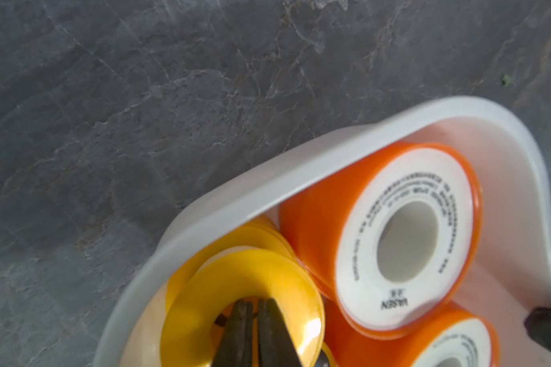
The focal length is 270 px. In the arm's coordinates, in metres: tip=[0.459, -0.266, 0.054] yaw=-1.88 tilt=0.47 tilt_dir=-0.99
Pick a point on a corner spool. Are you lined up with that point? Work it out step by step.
Corner spool: at (196, 314)
Where the gripper would land: (254, 310)
Error right in the image ≈ -0.020 m
Error up in the image ≈ 0.004 m
Image right, in the arm's axes = (cos(yaw), sin(yaw)) = (cos(-1.88), sin(-1.88)) = (-0.304, -0.953)
Image up, in the arm's axes = (-sin(yaw), cos(yaw)) = (0.953, -0.304)
Move = error right · image right + error up · image up = -0.020 · (-0.304, -0.953) + 0.004 · (0.953, -0.304) = (0.010, 0.018) m
New position = tip + move = (0.459, -0.266) + (0.010, 0.018) = (0.469, -0.248) m
Distance to move = √(0.010² + 0.018²) = 0.021 m
Lined up (within 0.02 m)? 0.021 ≥ 0.02, so no
